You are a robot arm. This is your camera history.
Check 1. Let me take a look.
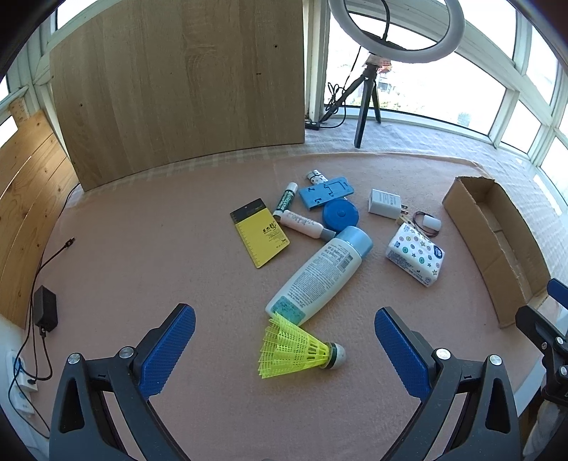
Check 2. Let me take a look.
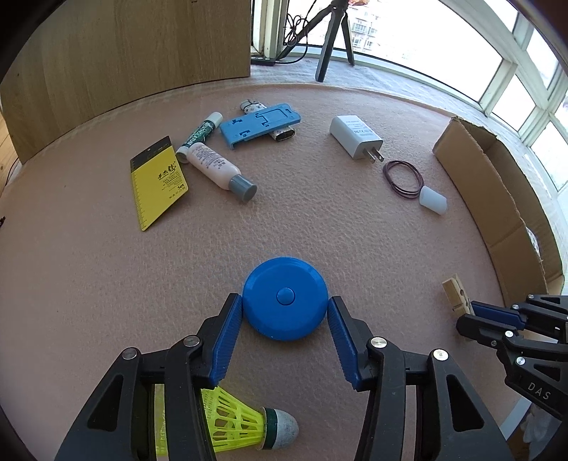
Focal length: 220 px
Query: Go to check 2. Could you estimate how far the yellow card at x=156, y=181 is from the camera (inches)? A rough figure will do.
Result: That's 6 inches.
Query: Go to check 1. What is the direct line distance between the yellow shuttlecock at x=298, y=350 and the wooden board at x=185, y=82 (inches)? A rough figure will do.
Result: Somewhere around 17 inches.
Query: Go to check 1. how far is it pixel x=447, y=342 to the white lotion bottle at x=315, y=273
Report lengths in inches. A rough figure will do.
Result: 8 inches
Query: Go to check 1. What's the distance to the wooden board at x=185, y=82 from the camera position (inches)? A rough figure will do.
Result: Its depth is about 11 inches.
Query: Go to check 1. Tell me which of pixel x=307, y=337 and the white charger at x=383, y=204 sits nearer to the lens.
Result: Pixel x=307, y=337 sits closer.
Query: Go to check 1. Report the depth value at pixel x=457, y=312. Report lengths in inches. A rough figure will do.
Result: Close to 8 inches.
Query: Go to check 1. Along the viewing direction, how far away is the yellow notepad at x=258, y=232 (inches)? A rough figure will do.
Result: Estimated at 11 inches.
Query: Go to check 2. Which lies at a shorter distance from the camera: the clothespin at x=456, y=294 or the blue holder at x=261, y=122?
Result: The clothespin is closest.
